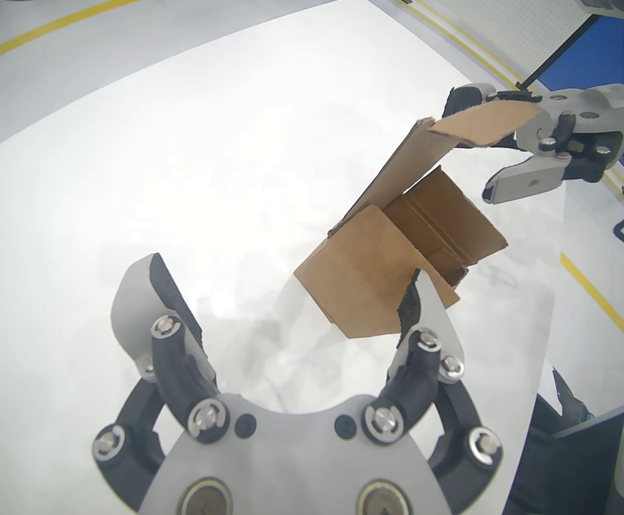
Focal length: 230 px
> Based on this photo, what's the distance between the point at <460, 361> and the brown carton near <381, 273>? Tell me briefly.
~70 millimeters
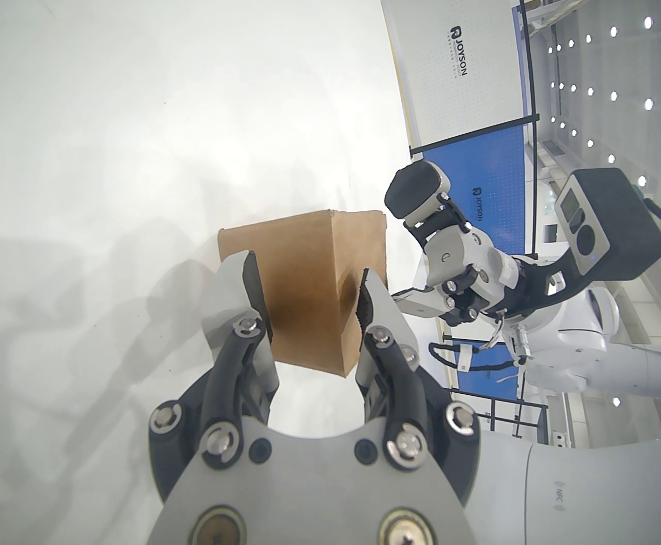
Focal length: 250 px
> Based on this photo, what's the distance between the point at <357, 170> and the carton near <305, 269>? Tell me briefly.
~256 millimeters
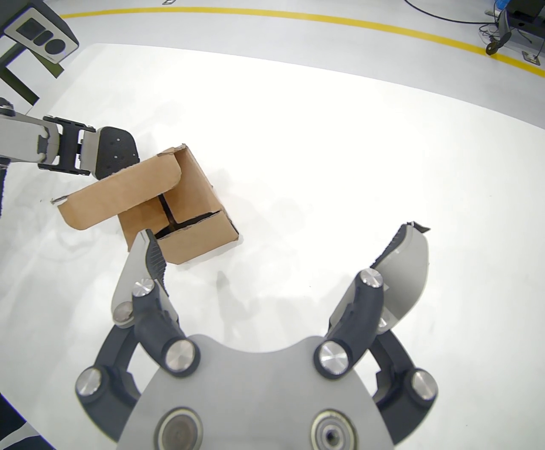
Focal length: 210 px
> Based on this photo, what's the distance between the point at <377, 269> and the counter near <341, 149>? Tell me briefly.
~223 millimeters
